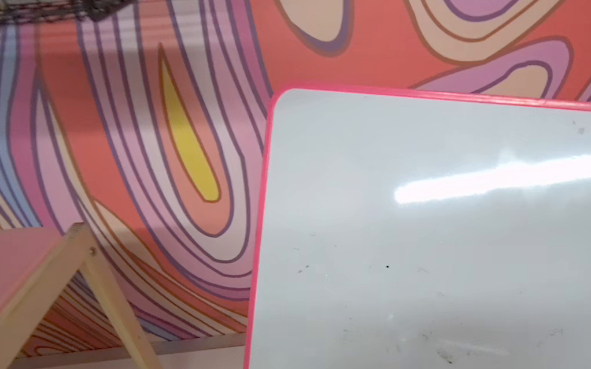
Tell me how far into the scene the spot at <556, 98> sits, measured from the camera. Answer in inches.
Looks like 15 inches.
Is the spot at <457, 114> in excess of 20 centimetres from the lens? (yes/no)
Yes
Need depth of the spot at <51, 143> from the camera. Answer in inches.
It's roughly 17 inches from the lens.
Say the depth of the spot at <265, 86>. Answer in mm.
Depth: 401 millimetres.
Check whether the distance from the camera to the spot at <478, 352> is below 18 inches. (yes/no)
Yes
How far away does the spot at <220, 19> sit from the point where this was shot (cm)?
Approximately 38 centimetres.
